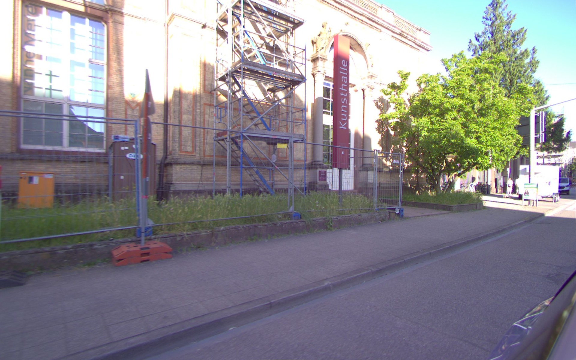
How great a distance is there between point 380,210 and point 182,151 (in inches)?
266

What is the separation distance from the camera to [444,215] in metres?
10.9

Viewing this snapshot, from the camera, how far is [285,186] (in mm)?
12380

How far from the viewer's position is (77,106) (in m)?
9.36

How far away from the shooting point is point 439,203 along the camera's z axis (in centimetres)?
1306

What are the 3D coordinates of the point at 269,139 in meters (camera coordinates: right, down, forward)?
(-0.52, -1.25, 10.38)

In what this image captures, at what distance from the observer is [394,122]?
15374 millimetres

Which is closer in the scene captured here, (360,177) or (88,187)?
(88,187)

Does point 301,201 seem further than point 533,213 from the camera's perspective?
No

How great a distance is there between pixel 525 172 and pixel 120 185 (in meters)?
26.2

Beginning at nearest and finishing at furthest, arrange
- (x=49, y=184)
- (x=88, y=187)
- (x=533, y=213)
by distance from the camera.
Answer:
1. (x=49, y=184)
2. (x=88, y=187)
3. (x=533, y=213)

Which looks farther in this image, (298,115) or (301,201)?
(298,115)

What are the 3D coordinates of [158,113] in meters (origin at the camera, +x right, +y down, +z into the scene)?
(-4.35, -2.11, 10.31)

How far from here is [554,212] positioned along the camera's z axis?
1417 cm

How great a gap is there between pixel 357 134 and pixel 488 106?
576 cm

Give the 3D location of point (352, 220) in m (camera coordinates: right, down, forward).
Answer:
(1.96, 1.21, 8.55)

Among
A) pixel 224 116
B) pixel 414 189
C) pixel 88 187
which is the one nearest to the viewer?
pixel 88 187

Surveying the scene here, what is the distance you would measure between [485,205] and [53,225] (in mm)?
16769

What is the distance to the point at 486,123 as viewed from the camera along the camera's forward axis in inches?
495

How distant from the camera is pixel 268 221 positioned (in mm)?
6810

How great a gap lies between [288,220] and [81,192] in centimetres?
641

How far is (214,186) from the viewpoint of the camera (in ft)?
34.2

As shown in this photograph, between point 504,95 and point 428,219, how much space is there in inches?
301
